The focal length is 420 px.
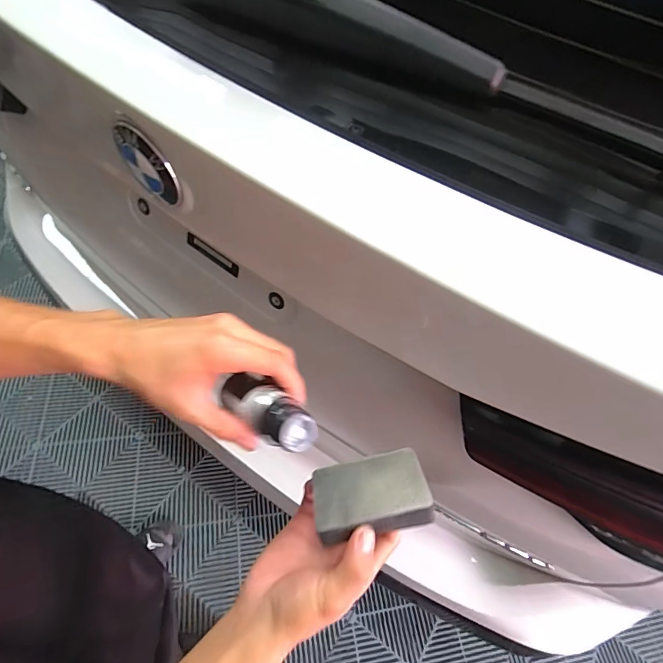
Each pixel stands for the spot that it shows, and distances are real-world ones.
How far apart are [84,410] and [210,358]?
3.986ft

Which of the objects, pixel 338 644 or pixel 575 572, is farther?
pixel 338 644

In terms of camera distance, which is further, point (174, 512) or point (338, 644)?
point (174, 512)

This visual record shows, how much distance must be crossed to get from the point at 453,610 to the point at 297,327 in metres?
0.535

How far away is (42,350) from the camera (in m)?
0.272

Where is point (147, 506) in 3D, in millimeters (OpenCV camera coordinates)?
(-502, 478, 1145)

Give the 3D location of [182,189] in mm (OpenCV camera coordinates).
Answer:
(-135, -128, 380)

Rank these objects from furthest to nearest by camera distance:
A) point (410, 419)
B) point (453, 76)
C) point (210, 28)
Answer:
point (410, 419) > point (210, 28) > point (453, 76)

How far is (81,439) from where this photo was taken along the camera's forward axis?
1.212 metres

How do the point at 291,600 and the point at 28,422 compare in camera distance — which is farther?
the point at 28,422

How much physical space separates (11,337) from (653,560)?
0.587 meters

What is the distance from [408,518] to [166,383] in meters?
0.193

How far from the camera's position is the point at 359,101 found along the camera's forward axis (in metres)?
0.331

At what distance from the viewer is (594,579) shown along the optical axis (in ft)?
1.676

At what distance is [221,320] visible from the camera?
28.5cm

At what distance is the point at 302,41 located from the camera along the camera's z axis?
28.3 centimetres

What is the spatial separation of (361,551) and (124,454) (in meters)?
1.130

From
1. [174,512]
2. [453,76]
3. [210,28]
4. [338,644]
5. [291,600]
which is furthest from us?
[174,512]

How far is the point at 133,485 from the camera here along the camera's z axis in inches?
46.14

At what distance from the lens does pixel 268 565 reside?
12.73 inches

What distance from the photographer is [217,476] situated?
1220 mm

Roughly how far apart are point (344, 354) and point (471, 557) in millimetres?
387

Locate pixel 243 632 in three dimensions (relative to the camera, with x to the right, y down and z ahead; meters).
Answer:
(-0.061, 0.208, 0.288)
